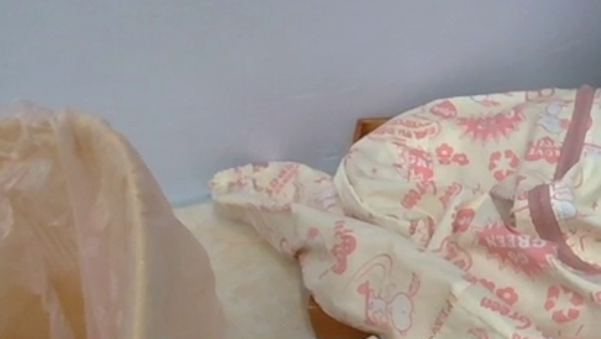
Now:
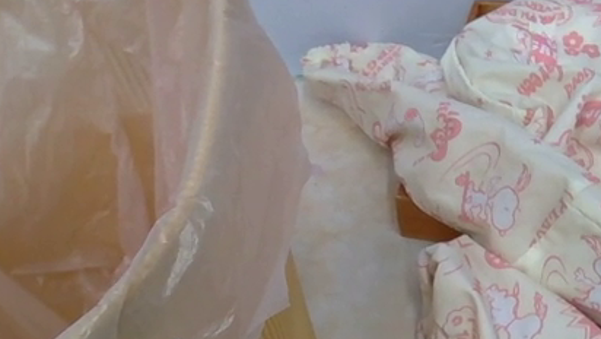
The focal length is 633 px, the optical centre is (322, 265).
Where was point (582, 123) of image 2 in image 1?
[458, 229]
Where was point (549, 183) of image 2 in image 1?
[435, 287]
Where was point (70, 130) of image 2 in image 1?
[4, 296]
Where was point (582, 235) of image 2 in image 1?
[469, 330]
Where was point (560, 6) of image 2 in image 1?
[430, 122]
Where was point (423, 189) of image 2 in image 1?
[330, 299]
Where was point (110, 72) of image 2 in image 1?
[38, 244]
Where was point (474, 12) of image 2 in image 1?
[359, 131]
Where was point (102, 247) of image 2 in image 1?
out of view
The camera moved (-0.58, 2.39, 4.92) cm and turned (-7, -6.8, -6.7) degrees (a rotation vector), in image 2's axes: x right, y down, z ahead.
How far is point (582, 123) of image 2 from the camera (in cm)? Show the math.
In image 1: (458, 229)
Lens distortion: small
Without the rotation = (458, 229) rotated by (7, 6.8, 6.7) degrees = (549, 170)
Parallax in y = 170 - 123 = 47 px
Pixels from centre = 170 - 265 = -95 px
Depth = (focal length * move down - pixels from centre * move ahead) / parallax = (633 * 2.39 - (-95) * 4.92) / 47 = (1512.87 - (-467.4)) / 47 = 1980.27 / 47 = 42.1 cm
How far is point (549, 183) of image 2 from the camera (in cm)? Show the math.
In image 1: (435, 287)
Lens distortion: small
Without the rotation = (435, 287) rotated by (7, 6.8, 6.7) degrees = (516, 227)
Parallax in y = 227 - 183 = 44 px
Pixels from centre = 227 - 265 = -38 px
Depth = (focal length * move down - pixels from centre * move ahead) / parallax = (633 * 2.39 - (-38) * 4.92) / 44 = (1512.87 - (-186.96)) / 44 = 1699.83 / 44 = 38.6 cm
